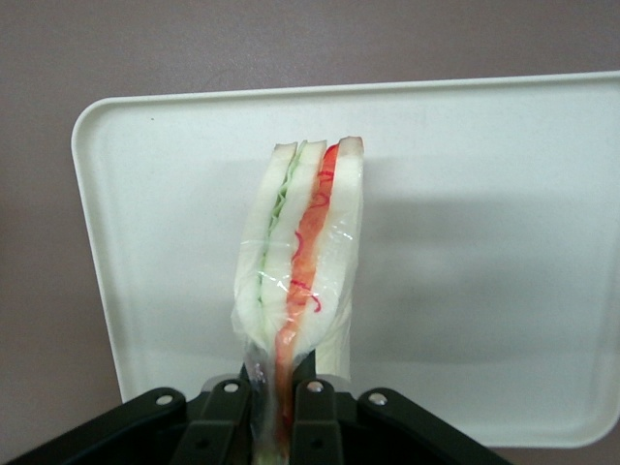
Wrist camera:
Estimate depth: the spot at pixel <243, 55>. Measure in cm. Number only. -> 24
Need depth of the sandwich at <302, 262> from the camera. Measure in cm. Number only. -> 14
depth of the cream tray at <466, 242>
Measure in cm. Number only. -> 26
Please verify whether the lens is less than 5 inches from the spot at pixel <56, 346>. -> no
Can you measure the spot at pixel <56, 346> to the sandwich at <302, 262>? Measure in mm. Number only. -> 274
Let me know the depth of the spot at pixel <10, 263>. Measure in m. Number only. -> 0.29
